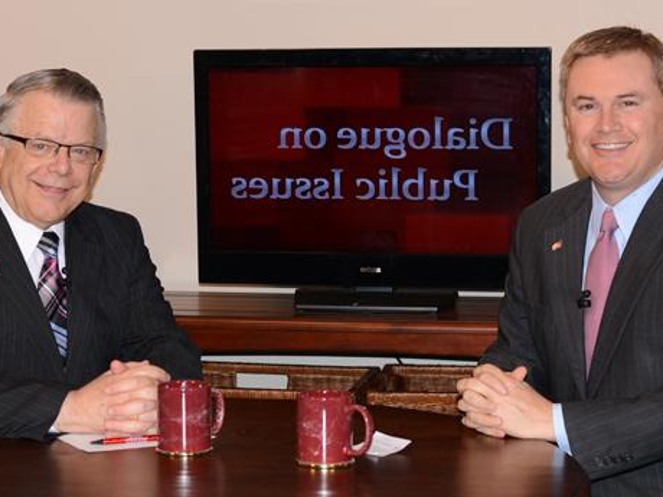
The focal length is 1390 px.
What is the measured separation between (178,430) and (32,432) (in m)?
0.30

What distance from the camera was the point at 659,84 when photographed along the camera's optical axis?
8.94ft

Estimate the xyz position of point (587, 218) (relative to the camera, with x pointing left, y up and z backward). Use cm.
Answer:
(-52, 6, -282)

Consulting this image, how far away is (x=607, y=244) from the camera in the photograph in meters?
2.75

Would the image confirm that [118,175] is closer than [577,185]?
No

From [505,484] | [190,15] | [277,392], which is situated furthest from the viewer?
[190,15]

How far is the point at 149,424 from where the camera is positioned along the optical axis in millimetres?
2402

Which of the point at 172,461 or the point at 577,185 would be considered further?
the point at 577,185

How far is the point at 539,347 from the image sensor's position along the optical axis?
2815 millimetres

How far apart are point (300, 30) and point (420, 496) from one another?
2672 mm

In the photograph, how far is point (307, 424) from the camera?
2172mm

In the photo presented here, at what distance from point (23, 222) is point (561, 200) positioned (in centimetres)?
111

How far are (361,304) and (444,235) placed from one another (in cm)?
34

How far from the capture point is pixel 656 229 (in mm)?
2640

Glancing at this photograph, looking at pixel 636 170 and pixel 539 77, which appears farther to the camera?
pixel 539 77

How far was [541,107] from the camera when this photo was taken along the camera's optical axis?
4.04 meters

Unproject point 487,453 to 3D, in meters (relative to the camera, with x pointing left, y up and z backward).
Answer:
(-0.26, -0.34, -2.29)

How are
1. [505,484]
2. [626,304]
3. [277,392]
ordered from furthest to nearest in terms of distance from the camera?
[277,392]
[626,304]
[505,484]

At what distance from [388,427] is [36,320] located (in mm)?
727

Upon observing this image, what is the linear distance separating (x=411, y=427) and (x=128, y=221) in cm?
90

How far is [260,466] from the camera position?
2.19 meters

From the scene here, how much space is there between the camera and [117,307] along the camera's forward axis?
2.90 m

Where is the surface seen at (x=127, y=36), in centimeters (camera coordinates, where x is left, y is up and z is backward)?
(67, 70, -458)
